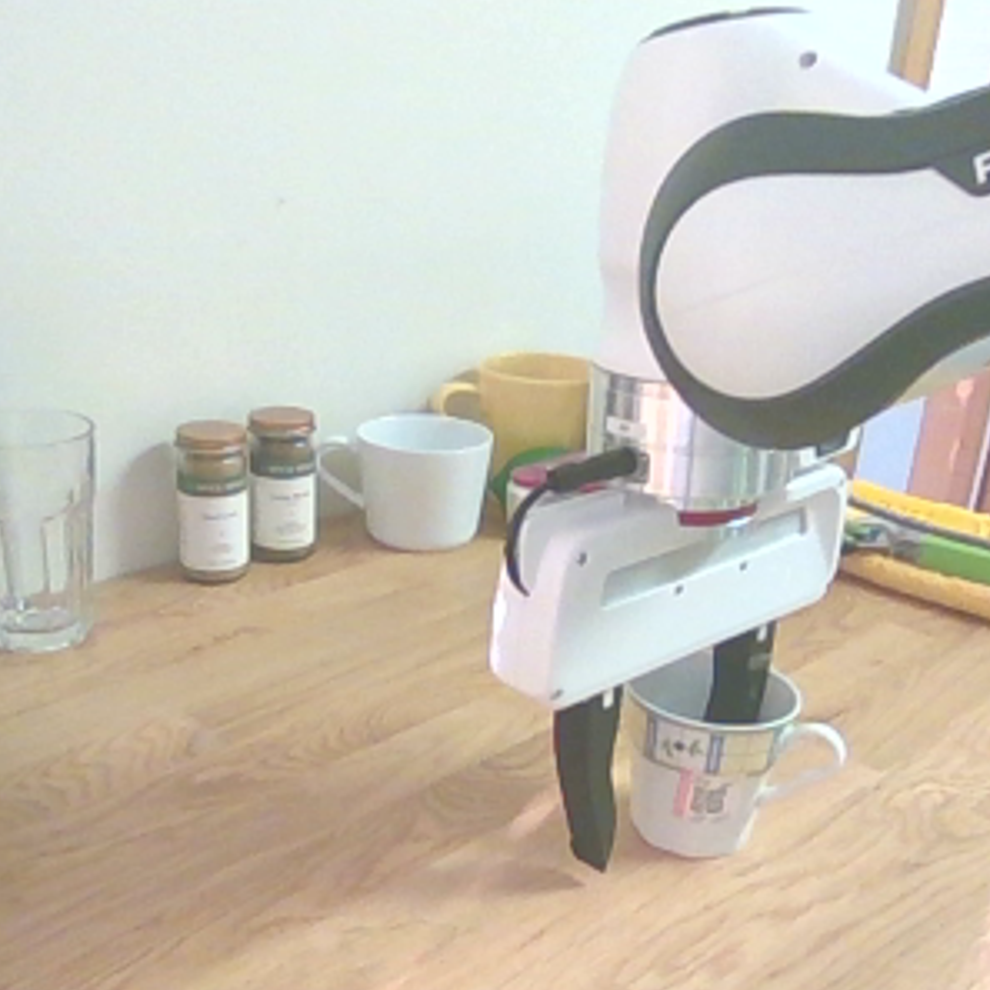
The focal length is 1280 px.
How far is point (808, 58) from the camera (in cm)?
45.3
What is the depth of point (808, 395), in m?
0.38
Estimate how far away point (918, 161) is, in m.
0.34
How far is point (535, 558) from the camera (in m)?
0.50
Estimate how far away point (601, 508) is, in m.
0.51
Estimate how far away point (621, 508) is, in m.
0.51
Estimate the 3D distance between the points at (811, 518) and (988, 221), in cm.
26.9
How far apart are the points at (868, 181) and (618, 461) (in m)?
0.18
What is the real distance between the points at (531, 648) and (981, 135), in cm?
24.6
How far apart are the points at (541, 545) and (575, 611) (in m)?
0.03
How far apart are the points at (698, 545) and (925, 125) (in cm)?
23.3
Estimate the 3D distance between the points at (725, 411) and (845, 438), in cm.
19.3
